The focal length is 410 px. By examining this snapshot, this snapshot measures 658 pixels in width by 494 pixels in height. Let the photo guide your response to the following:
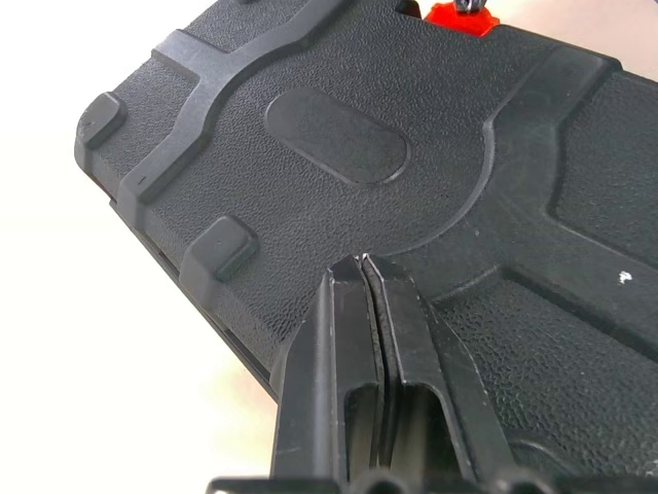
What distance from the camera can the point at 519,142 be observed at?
111 millimetres

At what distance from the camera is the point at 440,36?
0.447ft

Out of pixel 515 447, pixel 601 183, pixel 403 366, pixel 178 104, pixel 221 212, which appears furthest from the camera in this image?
pixel 178 104

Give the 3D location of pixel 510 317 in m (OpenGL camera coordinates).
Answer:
(0.042, -0.016, -0.093)

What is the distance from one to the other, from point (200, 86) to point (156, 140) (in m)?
0.027

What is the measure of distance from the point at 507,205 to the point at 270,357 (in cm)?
7.4

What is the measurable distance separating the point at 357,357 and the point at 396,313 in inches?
0.48

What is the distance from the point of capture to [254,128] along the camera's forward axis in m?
0.144

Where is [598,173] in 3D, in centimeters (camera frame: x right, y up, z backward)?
(6.9, 2.0, -10.3)

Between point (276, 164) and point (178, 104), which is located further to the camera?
point (178, 104)

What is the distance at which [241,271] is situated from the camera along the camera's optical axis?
120 millimetres

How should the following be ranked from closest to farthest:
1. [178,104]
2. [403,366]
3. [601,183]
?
[403,366]
[601,183]
[178,104]

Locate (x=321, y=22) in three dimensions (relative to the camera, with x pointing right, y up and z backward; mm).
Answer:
(-3, 87, -154)

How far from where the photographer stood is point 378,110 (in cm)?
13.2

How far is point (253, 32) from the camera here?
16.6 cm

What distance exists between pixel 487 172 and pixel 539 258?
0.091ft

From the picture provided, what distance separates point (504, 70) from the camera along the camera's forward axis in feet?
0.403

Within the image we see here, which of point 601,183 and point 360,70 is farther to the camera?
point 360,70

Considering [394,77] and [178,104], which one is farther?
[178,104]

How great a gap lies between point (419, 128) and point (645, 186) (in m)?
0.060

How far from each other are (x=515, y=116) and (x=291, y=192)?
6.9 centimetres

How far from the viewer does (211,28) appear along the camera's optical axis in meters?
0.177

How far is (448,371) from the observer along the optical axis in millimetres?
62
